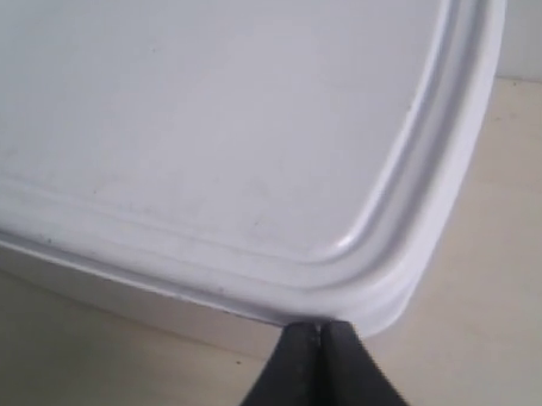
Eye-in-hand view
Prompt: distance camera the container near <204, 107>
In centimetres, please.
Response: 16 cm

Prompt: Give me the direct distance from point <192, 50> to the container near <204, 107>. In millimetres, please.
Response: 24 mm

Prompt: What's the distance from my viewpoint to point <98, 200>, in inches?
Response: 6 in

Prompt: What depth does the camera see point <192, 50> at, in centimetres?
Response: 18 cm

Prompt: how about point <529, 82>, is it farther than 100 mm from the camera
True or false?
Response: true

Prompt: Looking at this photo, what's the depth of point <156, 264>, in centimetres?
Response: 14 cm

